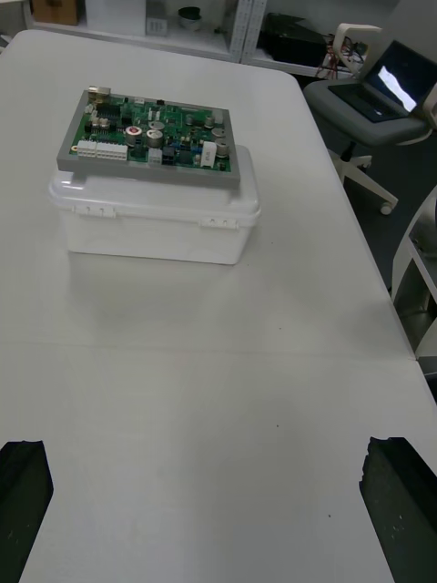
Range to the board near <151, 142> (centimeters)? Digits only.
39.1
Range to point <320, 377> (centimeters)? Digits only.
42.9
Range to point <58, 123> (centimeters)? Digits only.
65.5
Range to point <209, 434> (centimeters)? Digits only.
36.5
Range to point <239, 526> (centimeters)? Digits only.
32.0
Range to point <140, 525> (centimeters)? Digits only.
30.7
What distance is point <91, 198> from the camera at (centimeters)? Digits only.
39.6
